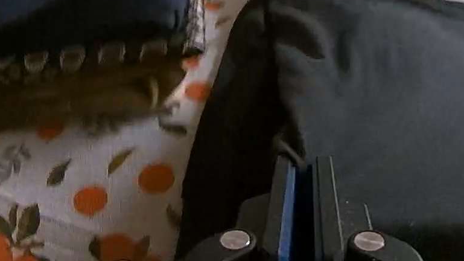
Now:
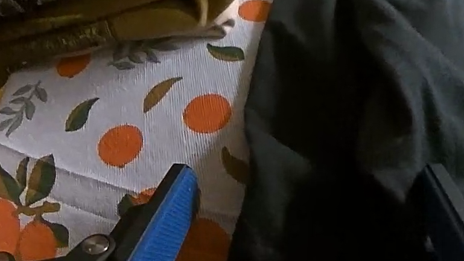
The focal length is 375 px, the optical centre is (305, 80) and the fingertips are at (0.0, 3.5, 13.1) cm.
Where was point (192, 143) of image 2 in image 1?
[144, 201]
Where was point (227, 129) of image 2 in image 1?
[171, 191]
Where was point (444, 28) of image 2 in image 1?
[355, 104]
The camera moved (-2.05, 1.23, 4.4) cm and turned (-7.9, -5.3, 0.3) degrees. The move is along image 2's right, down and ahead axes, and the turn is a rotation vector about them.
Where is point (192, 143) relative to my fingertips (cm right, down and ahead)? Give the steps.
Match in image 1: (144, 201)
Lens distortion: too large to triangulate
Depth: about 13.9 cm
Right of the camera: about -4.4 cm
Down from the camera: about 2.4 cm
Offset = (right, down, depth) - fingertips = (-4.4, 2.4, 13.9) - (0.0, 3.5, 13.1) = (-4.4, -1.1, 0.8) cm
Between the fingers? maybe
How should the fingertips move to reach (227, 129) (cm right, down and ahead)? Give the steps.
Match in image 1: (171, 191)
Lens distortion: too large to triangulate
Depth: about 14.5 cm
Right of the camera = (x - centre x) * depth / focal length = (227 - 305) * 14.5 / 375 = -3.0 cm
Down from the camera = (y - centre y) * depth / focal length = (129 - 80) * 14.5 / 375 = 1.9 cm
Offset = (right, down, depth) - fingertips = (-3.0, 1.9, 14.5) - (0.0, 3.5, 13.1) = (-3.0, -1.6, 1.4) cm
Between the fingers? no
